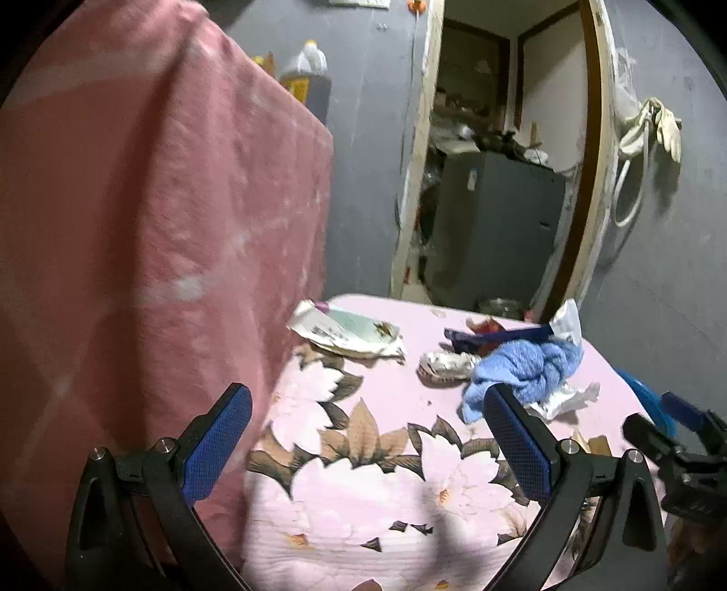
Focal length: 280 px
which nearer the flattened wrapper near x=345, y=329 vs the spot at x=537, y=182:
the flattened wrapper near x=345, y=329
estimated 3D distance, the spot at x=393, y=529 to the flattened wrapper near x=345, y=329:
19.1cm
farther object (the spot at x=393, y=529 | the spot at x=175, y=117):
the spot at x=393, y=529
distance camera to the spot at x=478, y=189:
105.0cm
